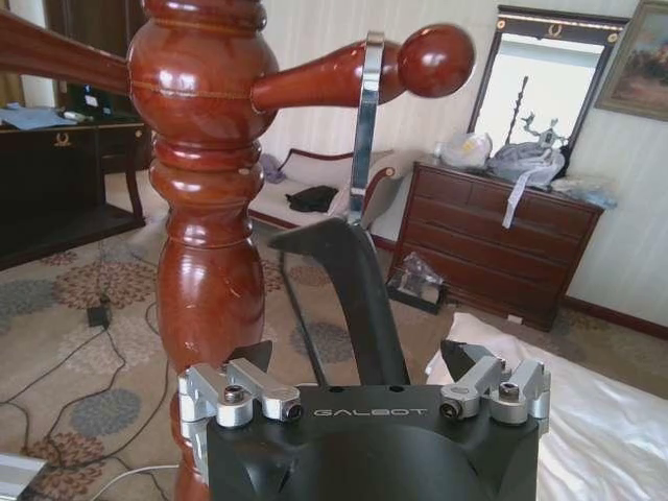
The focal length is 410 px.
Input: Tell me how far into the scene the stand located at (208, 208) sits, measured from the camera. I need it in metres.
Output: Somewhere near 0.257 metres.
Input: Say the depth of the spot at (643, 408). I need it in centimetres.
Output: Approximately 119.9 centimetres.
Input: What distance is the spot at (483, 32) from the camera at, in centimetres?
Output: The depth is 278.3 centimetres.
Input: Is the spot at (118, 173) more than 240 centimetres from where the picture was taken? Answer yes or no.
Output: yes
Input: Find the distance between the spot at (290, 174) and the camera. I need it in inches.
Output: Somewhere near 141.2 inches.
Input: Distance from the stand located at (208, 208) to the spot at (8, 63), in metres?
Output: My estimate is 0.115 metres.
